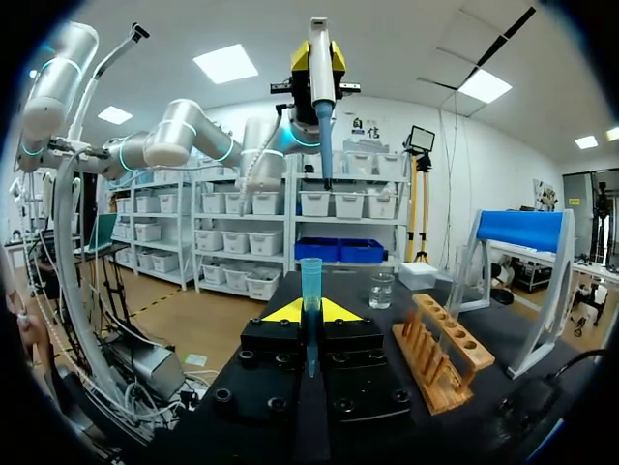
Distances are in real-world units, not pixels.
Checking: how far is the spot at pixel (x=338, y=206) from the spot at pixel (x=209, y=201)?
1455 millimetres
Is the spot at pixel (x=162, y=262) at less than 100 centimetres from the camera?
no
